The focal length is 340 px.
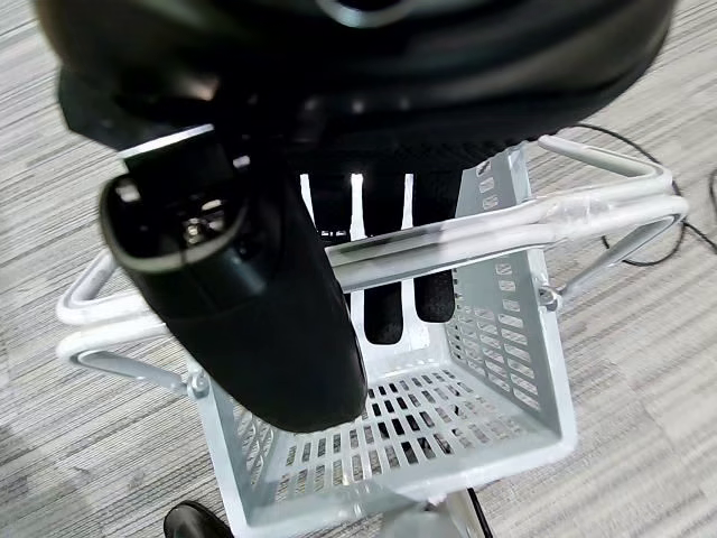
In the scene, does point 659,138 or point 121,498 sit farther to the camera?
point 659,138

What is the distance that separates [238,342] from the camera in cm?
6.3

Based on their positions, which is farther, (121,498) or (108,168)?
(108,168)

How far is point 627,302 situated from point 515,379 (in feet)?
1.695

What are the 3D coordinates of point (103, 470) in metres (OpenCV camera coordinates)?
(-0.436, 0.326, 0.573)

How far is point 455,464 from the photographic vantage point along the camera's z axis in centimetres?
25.9

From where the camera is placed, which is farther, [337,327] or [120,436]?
[120,436]

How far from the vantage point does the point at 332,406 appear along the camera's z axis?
87 millimetres

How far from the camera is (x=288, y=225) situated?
60mm

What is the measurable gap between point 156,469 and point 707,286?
1062mm

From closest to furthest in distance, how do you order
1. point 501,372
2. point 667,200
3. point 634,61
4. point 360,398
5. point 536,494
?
1. point 634,61
2. point 360,398
3. point 667,200
4. point 501,372
5. point 536,494

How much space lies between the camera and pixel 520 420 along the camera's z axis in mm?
281

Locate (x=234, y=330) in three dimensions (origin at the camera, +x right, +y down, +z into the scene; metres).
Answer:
(-0.022, 0.009, 0.061)

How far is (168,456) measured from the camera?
0.576 metres

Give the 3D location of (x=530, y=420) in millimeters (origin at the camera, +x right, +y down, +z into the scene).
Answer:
(141, 116, 277)

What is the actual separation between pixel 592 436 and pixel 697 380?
0.229m

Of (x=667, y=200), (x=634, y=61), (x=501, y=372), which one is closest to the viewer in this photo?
(x=634, y=61)

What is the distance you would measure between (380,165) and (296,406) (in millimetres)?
59

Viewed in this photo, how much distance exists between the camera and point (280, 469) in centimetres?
28.3

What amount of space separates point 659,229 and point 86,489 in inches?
32.19

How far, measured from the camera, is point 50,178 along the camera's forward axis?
745 mm

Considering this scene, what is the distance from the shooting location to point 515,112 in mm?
56

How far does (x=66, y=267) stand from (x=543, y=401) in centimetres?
85.5
